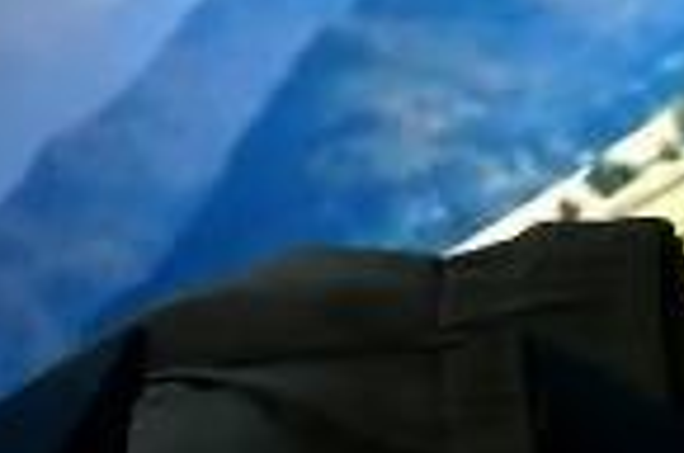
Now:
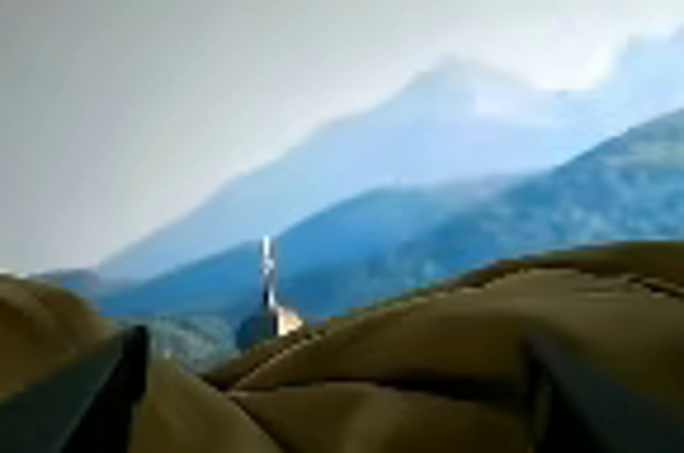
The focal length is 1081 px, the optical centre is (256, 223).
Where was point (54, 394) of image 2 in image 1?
on the gripper
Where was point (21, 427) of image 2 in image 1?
on the gripper
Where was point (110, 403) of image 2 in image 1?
on the gripper
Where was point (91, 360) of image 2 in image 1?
on the gripper
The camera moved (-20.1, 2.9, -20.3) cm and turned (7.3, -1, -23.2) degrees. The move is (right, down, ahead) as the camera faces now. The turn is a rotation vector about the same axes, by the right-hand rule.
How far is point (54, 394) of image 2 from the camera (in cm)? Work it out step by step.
Same point in image 1: it moves with the camera, so can't triangulate
Estimated depth ≈ 14.5 cm
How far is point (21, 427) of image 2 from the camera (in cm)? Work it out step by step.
Same point in image 1: it moves with the camera, so can't triangulate
Estimated depth ≈ 13.3 cm
